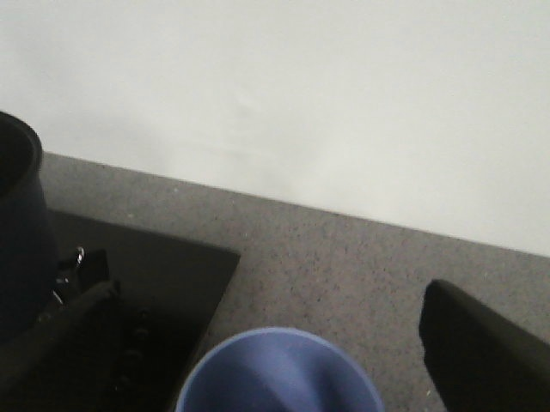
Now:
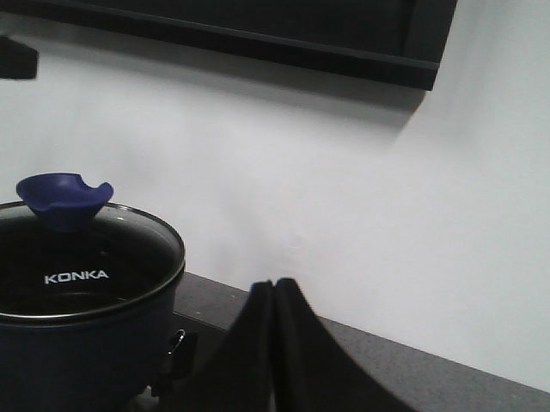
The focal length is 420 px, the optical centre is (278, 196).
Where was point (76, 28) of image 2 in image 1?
out of view
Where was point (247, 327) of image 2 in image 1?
on the gripper
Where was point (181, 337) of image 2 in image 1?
[80, 258]
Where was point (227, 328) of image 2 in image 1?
[165, 231]
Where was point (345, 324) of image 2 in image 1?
[314, 208]
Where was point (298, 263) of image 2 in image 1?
[250, 143]
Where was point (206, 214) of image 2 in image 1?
[125, 91]
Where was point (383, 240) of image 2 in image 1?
[352, 100]
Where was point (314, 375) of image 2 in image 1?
on the gripper
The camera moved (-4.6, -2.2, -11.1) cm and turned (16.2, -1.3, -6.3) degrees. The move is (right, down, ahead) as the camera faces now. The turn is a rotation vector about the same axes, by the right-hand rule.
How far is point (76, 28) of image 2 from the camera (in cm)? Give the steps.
Same point in image 1: out of view, so can't triangulate
Estimated depth ~ 56.1 cm
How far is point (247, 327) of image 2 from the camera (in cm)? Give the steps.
Same point in image 1: it moves with the camera, so can't triangulate
Estimated depth ~ 8.6 cm
